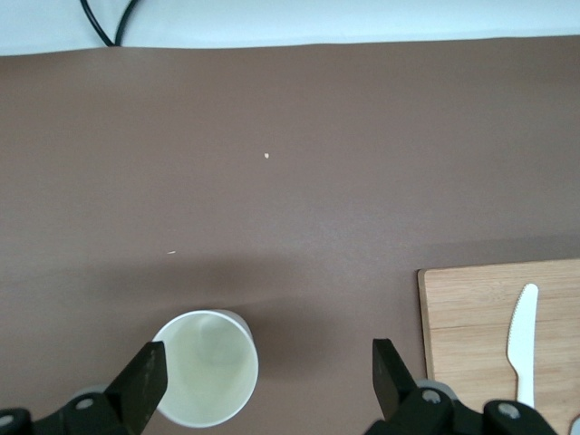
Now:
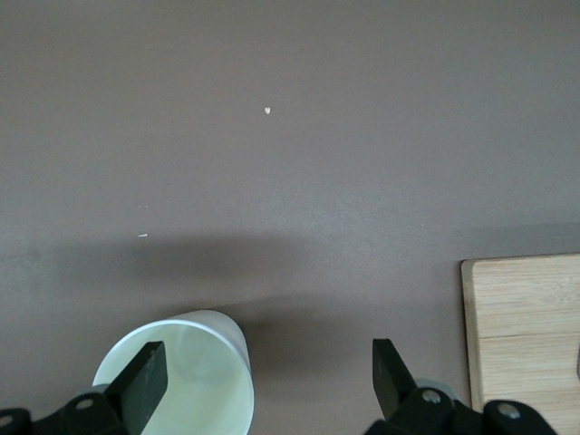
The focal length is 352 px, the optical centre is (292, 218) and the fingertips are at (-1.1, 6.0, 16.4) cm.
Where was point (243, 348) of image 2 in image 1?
[251, 334]
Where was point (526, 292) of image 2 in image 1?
[465, 293]
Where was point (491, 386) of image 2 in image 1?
[440, 366]
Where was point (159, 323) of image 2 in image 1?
[189, 313]
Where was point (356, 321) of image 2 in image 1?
[337, 317]
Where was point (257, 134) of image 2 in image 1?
[259, 174]
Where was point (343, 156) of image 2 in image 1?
[325, 190]
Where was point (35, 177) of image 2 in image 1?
[89, 208]
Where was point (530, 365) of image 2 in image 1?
[470, 350]
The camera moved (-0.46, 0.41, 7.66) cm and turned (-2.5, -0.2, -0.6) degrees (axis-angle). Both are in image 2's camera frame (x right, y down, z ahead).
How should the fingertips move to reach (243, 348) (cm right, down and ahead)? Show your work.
In image 1: (251, 334)
Lens distortion: small
Without the rotation = (251, 334) rotated by (2.5, 0.2, 0.6) degrees = (252, 317)
Parallax in y = 317 − 348 = -31 px
Pixels from centre = 317 − 218 = 99 px
Depth = (focal length × move down − pixels from centre × move ahead) ÷ parallax = (352 × 0.41 − 99 × 7.66) ÷ (-31) = (144.32 − 758.34) ÷ (-31) = -614.02 ÷ (-31) = 19.8 cm
Right of the camera = (x − centre x) × depth ÷ focal length = (243 − 292) × 19.8 ÷ 352 = -2.8 cm
Down from the camera = (y − centre y) × depth ÷ focal length = (348 − 218) × 19.8 ÷ 352 = 7.3 cm
Offset = (right, down, depth) − fingertips = (-2.8, 7.3, 19.8) − (-1.1, 6.0, 16.4) = (-1.7, 1.3, 3.4) cm
Between the fingers? no
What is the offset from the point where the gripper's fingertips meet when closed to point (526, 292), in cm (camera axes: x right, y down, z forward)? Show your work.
In image 1: (465, 293)
Lens distortion: small
Without the rotation = (465, 293) rotated by (2.5, 0.2, 0.6) degrees = (464, 279)
Parallax in x = 464 − 526 = -62 px
Pixels from centre = 464 − 292 = 172 px
Depth = (focal length × move right − pixels from centre × move ahead) ÷ parallax = (352 × (-0.46) − 172 × 7.66) ÷ (-62) = (-161.92 − 1317.52) ÷ (-62) = -1479.44 ÷ (-62) = 23.9 cm
Right of the camera ≈ 16.1 cm
Down from the camera ≈ 5.0 cm
Offset = (right, down, depth) − fingertips = (16.1, 5.0, 23.9) − (-1.1, 6.0, 16.4) = (17.2, -1.0, 7.5) cm
Between the fingers? no
